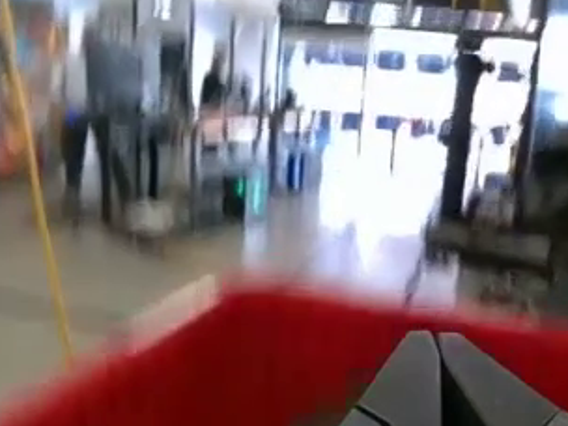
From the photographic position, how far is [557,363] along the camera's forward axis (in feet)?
1.847

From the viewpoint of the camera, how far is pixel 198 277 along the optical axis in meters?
3.707

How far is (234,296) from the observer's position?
2.100 feet

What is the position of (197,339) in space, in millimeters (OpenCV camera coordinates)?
(-78, 117, 572)

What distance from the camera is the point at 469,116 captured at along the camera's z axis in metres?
1.254

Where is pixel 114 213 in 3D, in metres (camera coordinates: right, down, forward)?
(-1.169, 0.014, 4.510)

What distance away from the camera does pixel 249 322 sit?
26.37 inches

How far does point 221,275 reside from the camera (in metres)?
3.758

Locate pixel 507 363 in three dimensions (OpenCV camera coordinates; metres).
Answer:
(0.233, 0.158, 0.601)

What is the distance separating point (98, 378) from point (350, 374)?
0.323 m

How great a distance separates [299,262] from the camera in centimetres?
404.2

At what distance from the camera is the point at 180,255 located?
4.136 meters

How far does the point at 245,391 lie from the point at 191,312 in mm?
148

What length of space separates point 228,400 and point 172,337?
14.1 cm

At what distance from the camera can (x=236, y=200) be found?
500.7cm
